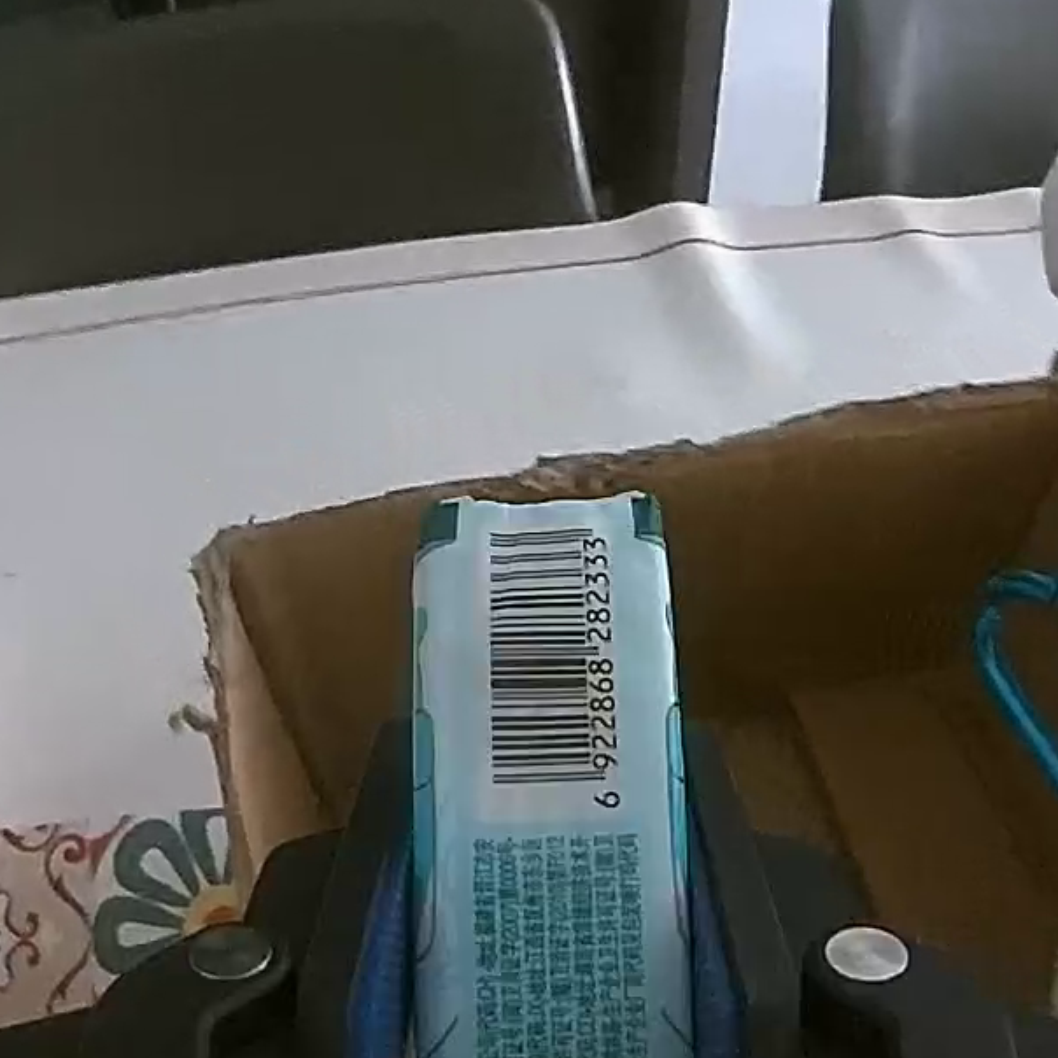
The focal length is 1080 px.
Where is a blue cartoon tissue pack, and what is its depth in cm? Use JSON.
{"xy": [552, 955], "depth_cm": 8.7}
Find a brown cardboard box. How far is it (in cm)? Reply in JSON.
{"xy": [834, 550], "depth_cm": 28.8}
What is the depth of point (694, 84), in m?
1.406
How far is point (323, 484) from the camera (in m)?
0.437
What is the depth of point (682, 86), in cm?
141.4
